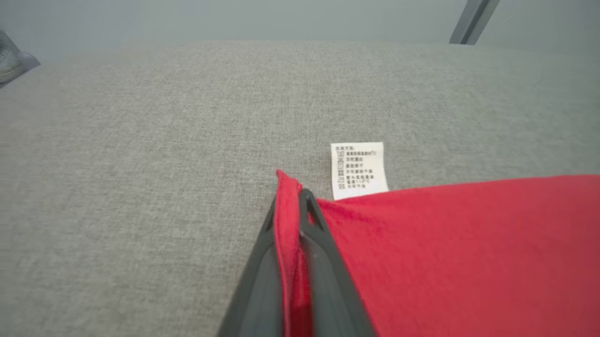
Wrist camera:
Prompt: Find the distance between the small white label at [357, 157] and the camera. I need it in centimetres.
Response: Approximately 11.2 cm.

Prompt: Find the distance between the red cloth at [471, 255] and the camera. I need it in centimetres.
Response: Approximately 8.7 cm.

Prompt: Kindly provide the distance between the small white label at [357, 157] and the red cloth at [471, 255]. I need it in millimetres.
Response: Approximately 62 mm.

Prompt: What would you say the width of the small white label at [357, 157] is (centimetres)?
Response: Approximately 2.6 cm.

